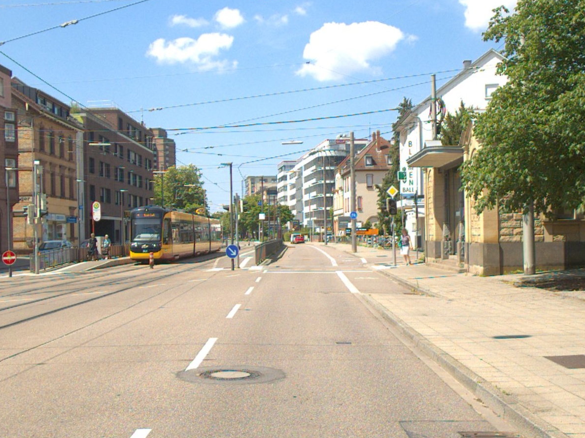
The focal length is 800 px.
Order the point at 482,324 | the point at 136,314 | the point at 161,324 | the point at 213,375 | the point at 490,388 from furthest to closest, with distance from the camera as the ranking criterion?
1. the point at 136,314
2. the point at 161,324
3. the point at 482,324
4. the point at 213,375
5. the point at 490,388

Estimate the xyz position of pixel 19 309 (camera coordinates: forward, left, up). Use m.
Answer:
(18.95, 6.47, -2.05)

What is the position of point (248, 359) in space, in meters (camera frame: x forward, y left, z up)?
(10.15, 0.56, -1.71)

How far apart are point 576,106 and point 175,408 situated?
1317 cm

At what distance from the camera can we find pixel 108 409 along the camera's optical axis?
7.20m

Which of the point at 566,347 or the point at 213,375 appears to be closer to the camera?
the point at 213,375

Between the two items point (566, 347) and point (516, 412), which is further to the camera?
point (566, 347)

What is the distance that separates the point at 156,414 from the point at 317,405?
148cm

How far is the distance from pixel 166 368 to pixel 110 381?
39.2 inches

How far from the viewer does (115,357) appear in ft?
34.5

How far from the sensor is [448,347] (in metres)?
10.5

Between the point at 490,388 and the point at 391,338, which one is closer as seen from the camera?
the point at 490,388

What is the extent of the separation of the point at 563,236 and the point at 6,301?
17.3 metres

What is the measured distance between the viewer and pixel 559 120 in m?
18.5

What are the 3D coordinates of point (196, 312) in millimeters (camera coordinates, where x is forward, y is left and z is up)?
(16510, 1994, -1856)

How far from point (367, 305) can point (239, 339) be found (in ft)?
20.4

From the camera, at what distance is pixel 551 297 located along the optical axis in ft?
56.1

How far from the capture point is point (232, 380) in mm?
8571

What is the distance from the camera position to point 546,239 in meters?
26.0

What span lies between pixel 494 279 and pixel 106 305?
11.7 metres

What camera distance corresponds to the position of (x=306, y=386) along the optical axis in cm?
830

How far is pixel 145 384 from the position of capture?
27.6 feet

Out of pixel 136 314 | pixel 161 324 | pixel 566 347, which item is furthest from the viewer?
pixel 136 314
